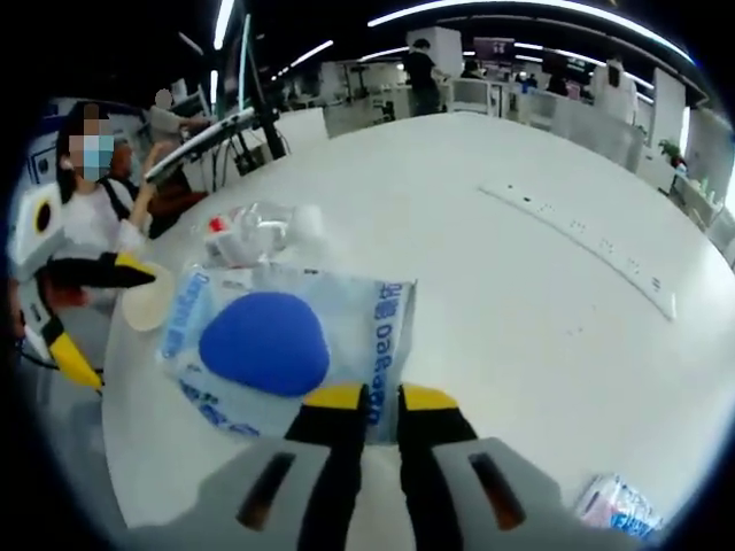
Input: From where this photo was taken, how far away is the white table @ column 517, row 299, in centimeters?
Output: About 15.5 centimeters from the camera.
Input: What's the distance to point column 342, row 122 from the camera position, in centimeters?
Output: 402.8 centimeters.
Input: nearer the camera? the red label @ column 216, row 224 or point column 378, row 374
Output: Point column 378, row 374, it seems.
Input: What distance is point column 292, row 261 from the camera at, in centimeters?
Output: 21.5 centimeters.
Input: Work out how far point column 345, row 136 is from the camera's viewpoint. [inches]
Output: The depth is 21.7 inches.
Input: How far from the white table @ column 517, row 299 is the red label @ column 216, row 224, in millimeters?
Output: Around 266 millimeters.
